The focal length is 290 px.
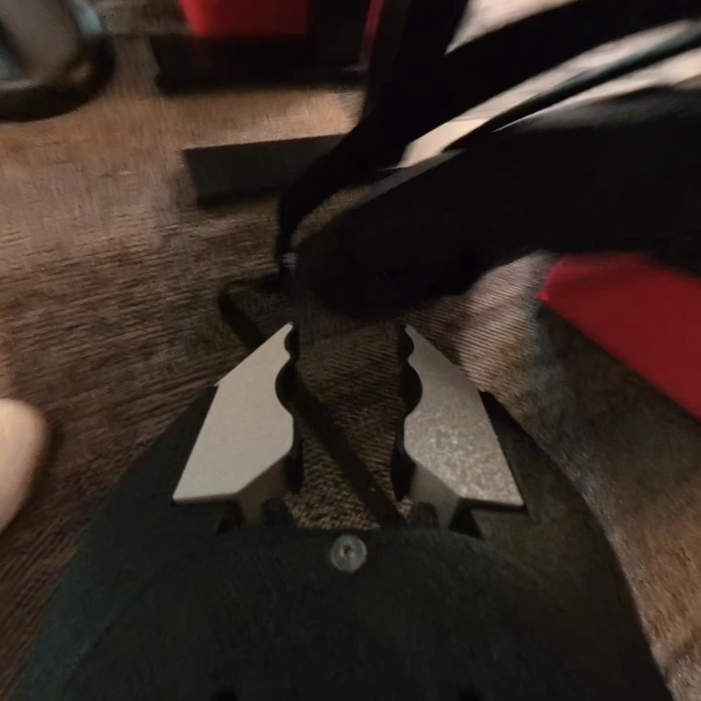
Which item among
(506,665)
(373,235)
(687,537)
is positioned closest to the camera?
(506,665)

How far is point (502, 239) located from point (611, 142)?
0.184ft

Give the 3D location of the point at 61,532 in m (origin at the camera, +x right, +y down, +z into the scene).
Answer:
(-0.263, 0.165, 0.268)

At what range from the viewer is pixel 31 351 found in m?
0.310

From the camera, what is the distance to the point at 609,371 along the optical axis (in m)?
0.469

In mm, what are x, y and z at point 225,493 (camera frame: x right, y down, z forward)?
(-27, 30, 63)

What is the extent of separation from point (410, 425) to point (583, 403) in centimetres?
50.0

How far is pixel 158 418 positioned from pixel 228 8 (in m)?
0.584

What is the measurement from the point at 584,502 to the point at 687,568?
598 mm

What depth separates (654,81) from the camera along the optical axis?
1.360 ft

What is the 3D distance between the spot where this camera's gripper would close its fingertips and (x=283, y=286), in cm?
26.4

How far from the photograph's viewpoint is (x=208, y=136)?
426mm

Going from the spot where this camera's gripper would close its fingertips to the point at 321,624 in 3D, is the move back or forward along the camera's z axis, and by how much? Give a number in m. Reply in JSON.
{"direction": "back", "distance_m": 0.110}

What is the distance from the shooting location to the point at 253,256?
397mm

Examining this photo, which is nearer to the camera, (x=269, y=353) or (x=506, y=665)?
(x=506, y=665)

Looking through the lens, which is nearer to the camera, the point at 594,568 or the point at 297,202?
the point at 594,568

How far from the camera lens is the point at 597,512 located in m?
0.399

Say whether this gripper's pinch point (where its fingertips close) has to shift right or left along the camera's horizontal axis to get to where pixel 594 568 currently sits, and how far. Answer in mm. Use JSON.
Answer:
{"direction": "right", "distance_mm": 43}

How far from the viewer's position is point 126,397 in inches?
12.42

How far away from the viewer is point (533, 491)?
0.064 metres

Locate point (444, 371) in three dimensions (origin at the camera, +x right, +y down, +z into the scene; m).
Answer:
(0.032, 0.007, 0.099)

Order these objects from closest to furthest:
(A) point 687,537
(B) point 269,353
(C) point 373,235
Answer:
1. (B) point 269,353
2. (C) point 373,235
3. (A) point 687,537

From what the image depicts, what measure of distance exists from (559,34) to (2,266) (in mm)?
508

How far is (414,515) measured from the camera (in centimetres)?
5.9

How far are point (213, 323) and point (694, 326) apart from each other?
0.581 metres

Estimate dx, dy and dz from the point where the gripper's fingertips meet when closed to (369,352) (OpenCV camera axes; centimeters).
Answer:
(2.5, 1.8, 24.0)

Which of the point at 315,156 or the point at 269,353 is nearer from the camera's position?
the point at 269,353
